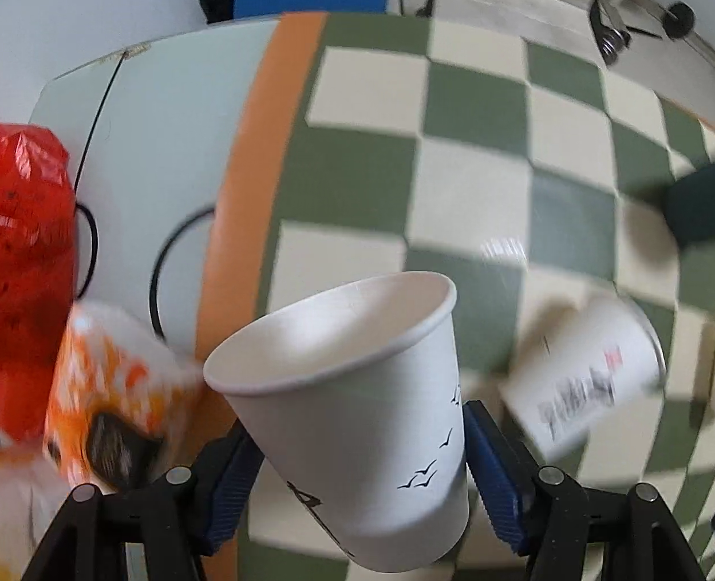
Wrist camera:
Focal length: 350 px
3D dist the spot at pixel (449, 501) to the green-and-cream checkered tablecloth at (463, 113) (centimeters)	23
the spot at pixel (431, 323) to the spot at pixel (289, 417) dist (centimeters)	4
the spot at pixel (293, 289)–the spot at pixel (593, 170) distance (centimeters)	23
